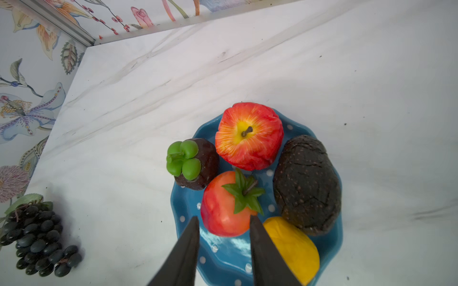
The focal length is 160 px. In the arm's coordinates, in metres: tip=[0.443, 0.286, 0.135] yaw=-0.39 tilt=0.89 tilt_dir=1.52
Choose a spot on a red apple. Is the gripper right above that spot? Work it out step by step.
Red apple: at (248, 138)
Spot straight below the gripper: (260, 214)
Error right in the image ≈ 0.009 m (measured in the arm's xy plane; from this camera angle, the point appears left of the landing spot)
Error up in the image ≈ 0.062 m
Image right, in the arm's axes = (cos(yaw), sin(yaw)) = (cos(-0.39), sin(-0.39)) = (0.925, -0.380)
Image up, in the arm's axes = (-sin(yaw), cos(yaw)) = (0.380, 0.925)
Move = error right × image right + error up × image up = 0.009 × (0.925, -0.380) + 0.062 × (0.380, 0.925) = (0.032, 0.054) m
Target = tip + move = (0.443, 0.286) + (0.032, 0.054) = (0.475, 0.340) m
Distance to move = √(0.032² + 0.054²) = 0.063 m
Lined up (within 0.02 m)? 0.063 ≥ 0.02, so no
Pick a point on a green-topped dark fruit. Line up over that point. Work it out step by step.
Green-topped dark fruit: at (193, 157)
Spot straight below the gripper: (260, 214)
Error right in the image ≈ -0.056 m
Error up in the image ≈ 0.055 m
Image right, in the arm's axes = (cos(yaw), sin(yaw)) = (cos(-0.39), sin(-0.39)) = (0.925, -0.380)
Image up, in the arm's axes = (-sin(yaw), cos(yaw)) = (0.380, 0.925)
Move = error right × image right + error up × image up = -0.056 × (0.925, -0.380) + 0.055 × (0.380, 0.925) = (-0.031, 0.072) m
Target = tip + move = (0.443, 0.286) + (-0.031, 0.072) = (0.412, 0.358) m
Distance to move = √((-0.031)² + 0.072²) = 0.078 m
Lined up to begin with (within 0.02 m)? 0.078 ≥ 0.02, so no
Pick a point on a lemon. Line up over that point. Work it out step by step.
Lemon: at (296, 247)
Spot straight below the gripper: (260, 214)
Error right in the image ≈ 0.037 m
Error up in the image ≈ -0.019 m
Image right, in the arm's axes = (cos(yaw), sin(yaw)) = (cos(-0.39), sin(-0.39)) = (0.925, -0.380)
Image up, in the arm's axes = (-sin(yaw), cos(yaw)) = (0.380, 0.925)
Move = error right × image right + error up × image up = 0.037 × (0.925, -0.380) + (-0.019) × (0.380, 0.925) = (0.027, -0.032) m
Target = tip + move = (0.443, 0.286) + (0.027, -0.032) = (0.470, 0.254) m
Distance to move = √(0.027² + (-0.032)²) = 0.042 m
Lined up to begin with (within 0.02 m)? 0.042 ≥ 0.02, so no
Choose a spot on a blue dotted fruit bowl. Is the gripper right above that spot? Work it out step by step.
Blue dotted fruit bowl: at (225, 253)
Spot straight below the gripper: (260, 214)
Error right in the image ≈ -0.043 m
Error up in the image ≈ -0.040 m
Image right, in the arm's axes = (cos(yaw), sin(yaw)) = (cos(-0.39), sin(-0.39)) = (0.925, -0.380)
Image up, in the arm's axes = (-sin(yaw), cos(yaw)) = (0.380, 0.925)
Move = error right × image right + error up × image up = -0.043 × (0.925, -0.380) + (-0.040) × (0.380, 0.925) = (-0.055, -0.021) m
Target = tip + move = (0.443, 0.286) + (-0.055, -0.021) = (0.388, 0.265) m
Distance to move = √((-0.055)² + (-0.021)²) = 0.059 m
Lined up (within 0.02 m)? 0.059 ≥ 0.02, so no
